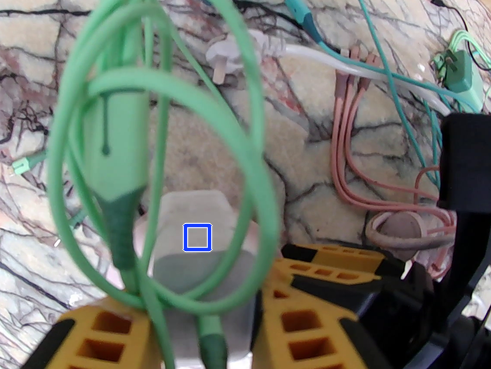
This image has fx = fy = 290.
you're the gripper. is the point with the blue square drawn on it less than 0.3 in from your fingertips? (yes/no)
no
